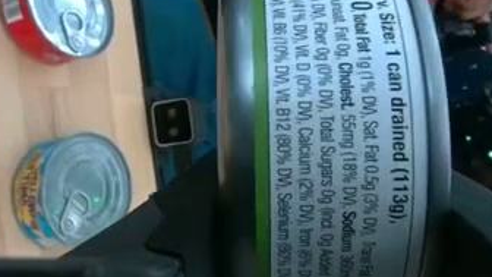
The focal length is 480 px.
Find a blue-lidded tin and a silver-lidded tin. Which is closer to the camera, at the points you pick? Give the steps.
Blue-lidded tin: at (72, 183), depth ≈ 33.5 cm
Silver-lidded tin: at (336, 139), depth ≈ 7.2 cm
Depths: 7.2 < 33.5
Closer to the camera: silver-lidded tin
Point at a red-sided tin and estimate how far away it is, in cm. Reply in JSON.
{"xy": [54, 8], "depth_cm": 35.1}
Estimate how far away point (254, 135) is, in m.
0.072
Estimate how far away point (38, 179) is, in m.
0.314
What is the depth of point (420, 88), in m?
0.073
